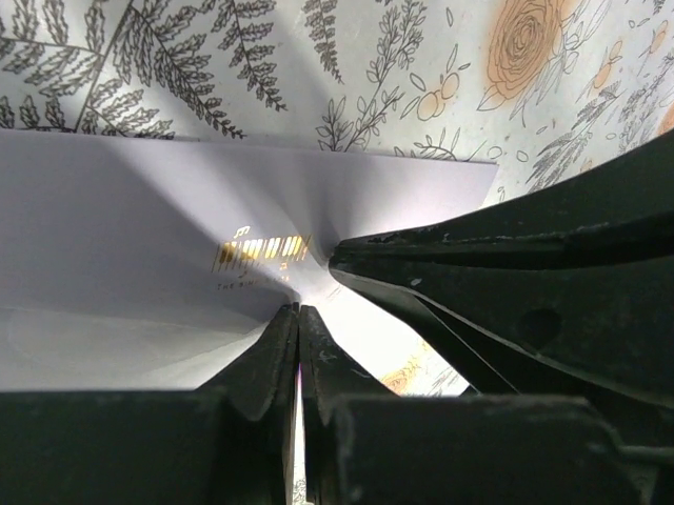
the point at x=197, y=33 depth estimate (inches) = 3
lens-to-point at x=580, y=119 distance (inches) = 9
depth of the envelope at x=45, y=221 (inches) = 3
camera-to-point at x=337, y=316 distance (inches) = 7
